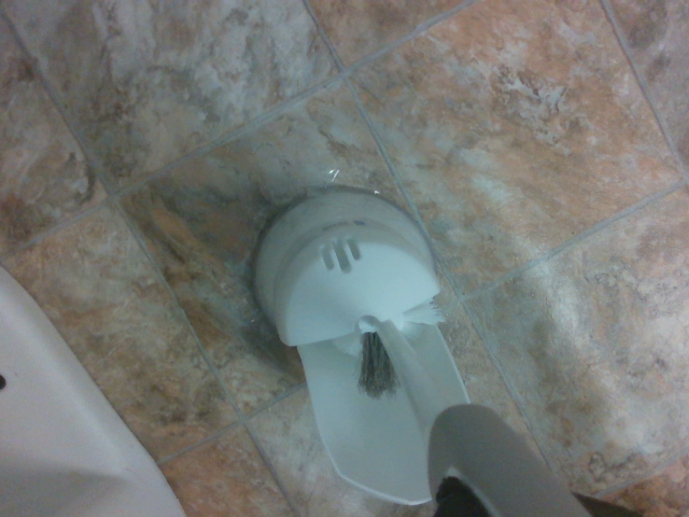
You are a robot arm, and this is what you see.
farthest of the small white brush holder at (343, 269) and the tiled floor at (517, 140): the tiled floor
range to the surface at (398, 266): 33.8 centimeters
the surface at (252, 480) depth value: 52.6 centimeters
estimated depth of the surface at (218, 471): 52.5 centimeters
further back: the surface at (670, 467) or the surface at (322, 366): the surface at (670, 467)
